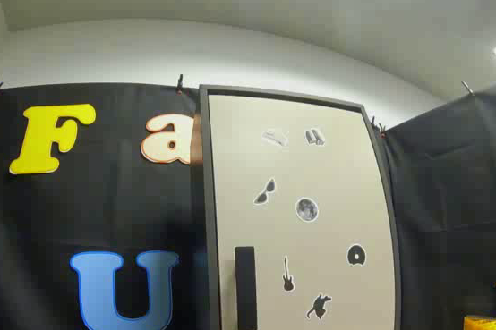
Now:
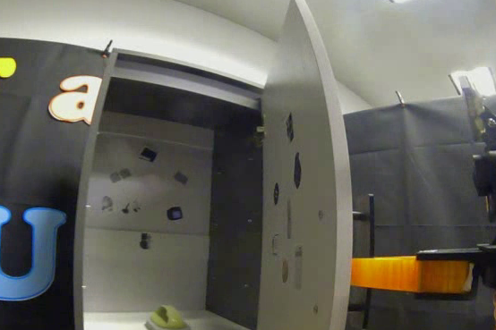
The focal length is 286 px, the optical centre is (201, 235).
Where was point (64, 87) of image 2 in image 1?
[150, 128]
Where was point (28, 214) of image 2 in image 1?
[140, 258]
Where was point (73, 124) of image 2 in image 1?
[169, 165]
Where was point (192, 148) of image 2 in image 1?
hidden
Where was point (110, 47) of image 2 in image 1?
[189, 83]
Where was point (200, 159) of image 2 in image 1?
hidden
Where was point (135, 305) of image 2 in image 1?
out of view
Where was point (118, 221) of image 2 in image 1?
hidden
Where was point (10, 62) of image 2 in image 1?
[88, 108]
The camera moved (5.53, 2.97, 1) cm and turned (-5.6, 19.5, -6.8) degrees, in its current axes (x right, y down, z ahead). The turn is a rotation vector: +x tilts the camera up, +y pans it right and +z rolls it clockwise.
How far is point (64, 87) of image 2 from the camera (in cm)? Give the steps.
Match in image 1: (150, 128)
Lens distortion: too large to triangulate
Depth by eye ≈ 80.7 cm
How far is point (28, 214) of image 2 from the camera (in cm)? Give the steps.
Match in image 1: (140, 258)
Lens distortion: too large to triangulate
Depth by eye ≈ 76.5 cm
